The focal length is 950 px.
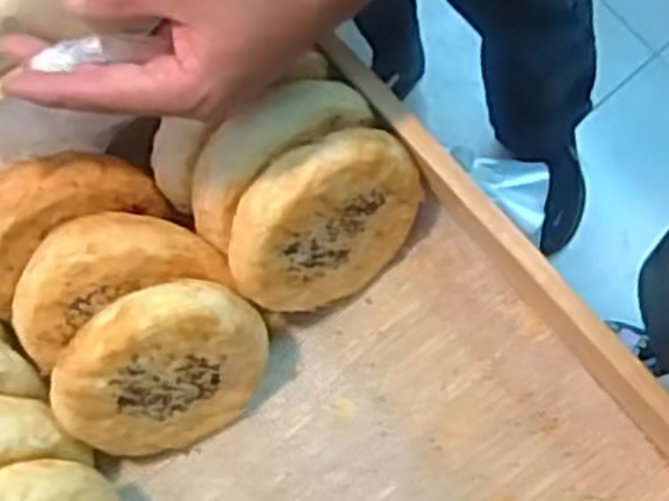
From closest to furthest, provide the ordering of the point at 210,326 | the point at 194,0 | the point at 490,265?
the point at 194,0 → the point at 210,326 → the point at 490,265

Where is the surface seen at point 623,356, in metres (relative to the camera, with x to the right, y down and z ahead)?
(0.154, 0.057, 0.493)

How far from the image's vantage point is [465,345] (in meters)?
0.582

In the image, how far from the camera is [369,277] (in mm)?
593

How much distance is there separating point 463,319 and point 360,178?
121mm

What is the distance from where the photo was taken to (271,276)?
1.770 ft

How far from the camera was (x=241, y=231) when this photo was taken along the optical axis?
1.715ft

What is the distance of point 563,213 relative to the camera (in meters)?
1.367

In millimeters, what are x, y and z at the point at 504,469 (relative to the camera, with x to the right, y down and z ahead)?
(102, 132, 559)

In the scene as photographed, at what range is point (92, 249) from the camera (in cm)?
53.1

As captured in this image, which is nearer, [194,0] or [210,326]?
[194,0]

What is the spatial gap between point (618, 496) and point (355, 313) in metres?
0.197

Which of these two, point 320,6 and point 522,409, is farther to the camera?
point 522,409

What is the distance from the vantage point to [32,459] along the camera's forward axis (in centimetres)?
52.4

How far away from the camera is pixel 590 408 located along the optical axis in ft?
1.842

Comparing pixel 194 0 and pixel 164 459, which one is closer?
pixel 194 0

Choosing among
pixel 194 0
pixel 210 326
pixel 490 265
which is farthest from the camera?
pixel 490 265

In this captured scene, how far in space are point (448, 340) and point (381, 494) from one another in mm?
102

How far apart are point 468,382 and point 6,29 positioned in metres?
0.310

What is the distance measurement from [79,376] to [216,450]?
0.379ft

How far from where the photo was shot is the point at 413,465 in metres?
0.566

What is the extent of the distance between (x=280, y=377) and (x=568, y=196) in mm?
869

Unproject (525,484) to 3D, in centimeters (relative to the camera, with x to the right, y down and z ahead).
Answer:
(11.4, 14.1, 55.6)
